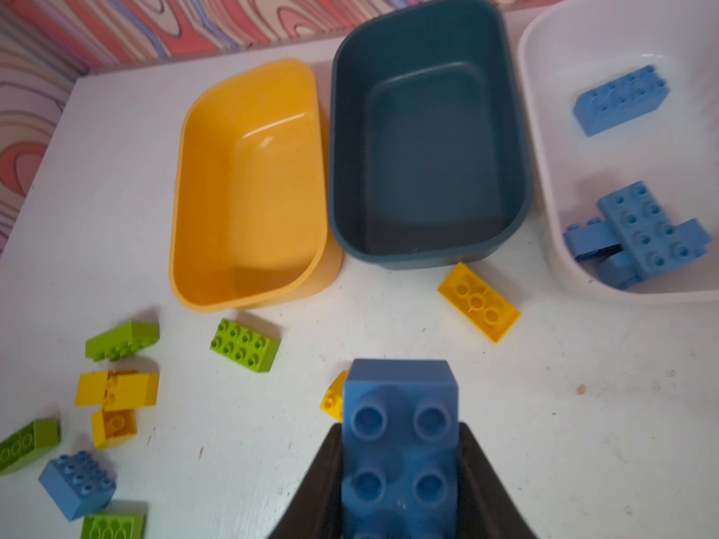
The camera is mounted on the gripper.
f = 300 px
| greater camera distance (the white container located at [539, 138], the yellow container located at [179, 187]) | yellow container |
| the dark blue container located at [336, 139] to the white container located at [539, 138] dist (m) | 0.172 |
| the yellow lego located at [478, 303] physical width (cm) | 3.1 |
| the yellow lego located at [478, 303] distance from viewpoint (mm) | 254 |
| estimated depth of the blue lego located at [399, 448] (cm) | 8.0 |
